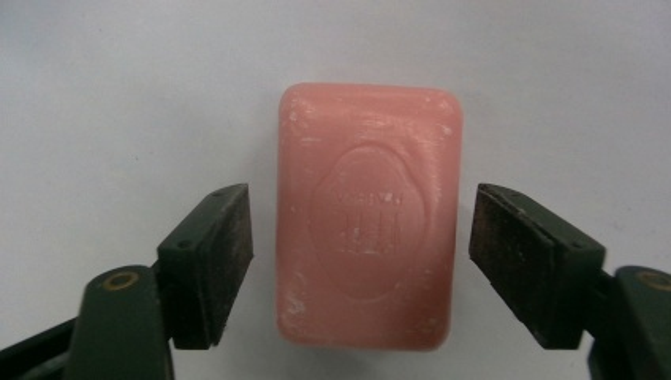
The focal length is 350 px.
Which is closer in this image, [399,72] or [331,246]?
[331,246]

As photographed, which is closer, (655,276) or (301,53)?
(655,276)

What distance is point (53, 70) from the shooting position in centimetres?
12.4

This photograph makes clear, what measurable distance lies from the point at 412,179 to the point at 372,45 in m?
0.054

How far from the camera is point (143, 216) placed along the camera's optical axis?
4.92 inches

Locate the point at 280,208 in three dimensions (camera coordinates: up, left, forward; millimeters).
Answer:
(-5, 15, 95)

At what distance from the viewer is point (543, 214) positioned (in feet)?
0.251

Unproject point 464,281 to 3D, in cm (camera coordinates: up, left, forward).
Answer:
(-3.2, -4.5, 12.0)

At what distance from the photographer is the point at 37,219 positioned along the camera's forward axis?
0.127 m

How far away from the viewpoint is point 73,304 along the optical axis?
0.420 feet

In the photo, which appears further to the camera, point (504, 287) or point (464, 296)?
point (464, 296)

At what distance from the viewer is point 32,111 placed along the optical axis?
125mm

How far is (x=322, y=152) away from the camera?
92 millimetres

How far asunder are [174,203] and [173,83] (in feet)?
0.141

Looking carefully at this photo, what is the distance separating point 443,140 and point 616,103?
0.072 meters

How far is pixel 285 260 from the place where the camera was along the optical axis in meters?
0.095

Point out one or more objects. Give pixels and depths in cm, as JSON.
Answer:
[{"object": "pink soap bar", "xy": [367, 214], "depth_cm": 9.2}]
